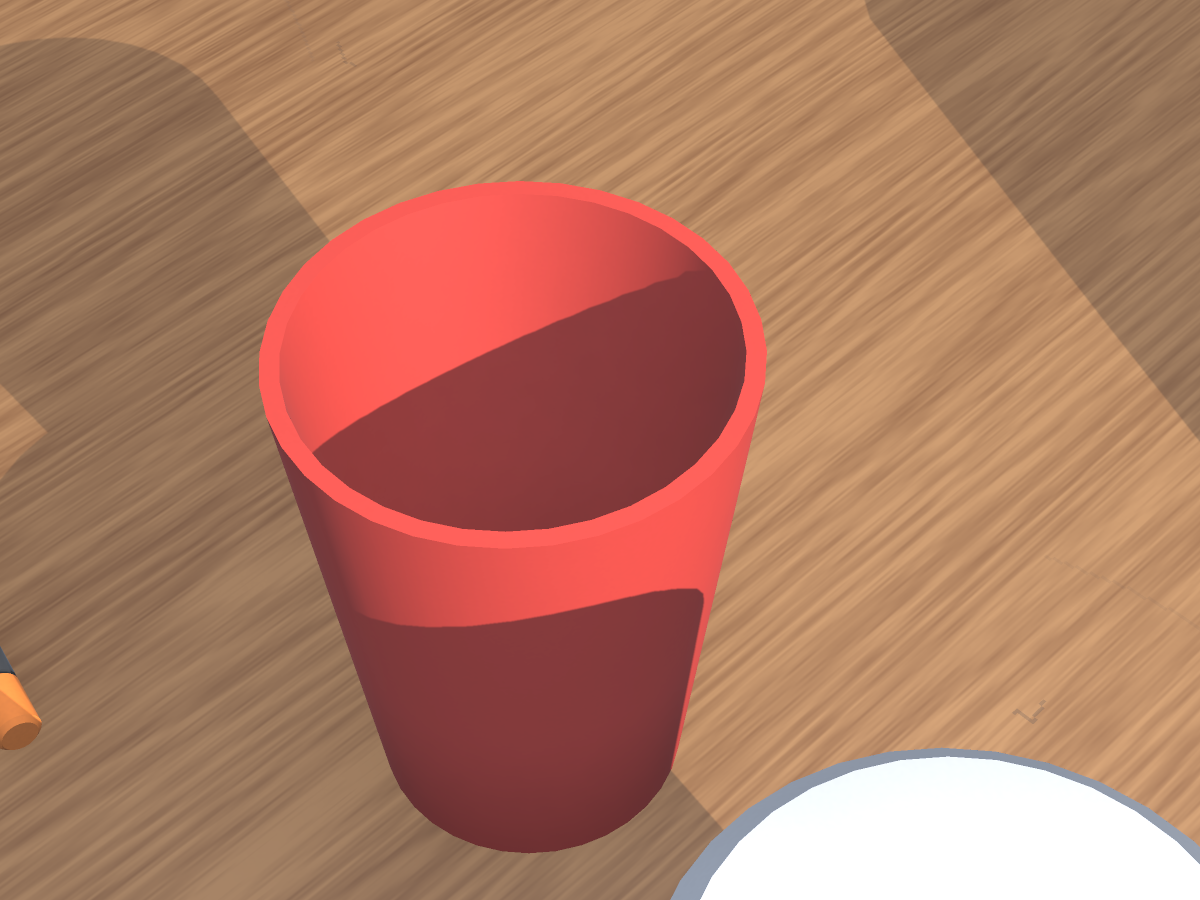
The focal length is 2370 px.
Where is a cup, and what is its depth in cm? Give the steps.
Pixel: (519, 425)
Edges: (409, 800), (556, 183)
Size in the image = sqrt((556 - 409)^2 + (800 - 183)^2) = 634 px
Actual size ≈ 10.9 cm
Depth = focal length * actual size / size in the image = 2370 * 10.9 / 634 = 40.7 cm
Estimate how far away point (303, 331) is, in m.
0.358
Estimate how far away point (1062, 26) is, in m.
0.548
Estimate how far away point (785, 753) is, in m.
0.415
